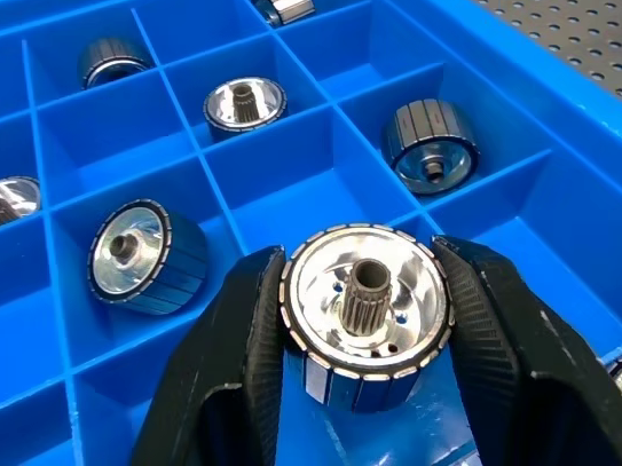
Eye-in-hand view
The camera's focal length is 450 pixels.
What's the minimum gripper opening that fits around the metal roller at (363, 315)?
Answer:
33 mm, roughly.
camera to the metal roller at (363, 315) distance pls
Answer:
89 mm.
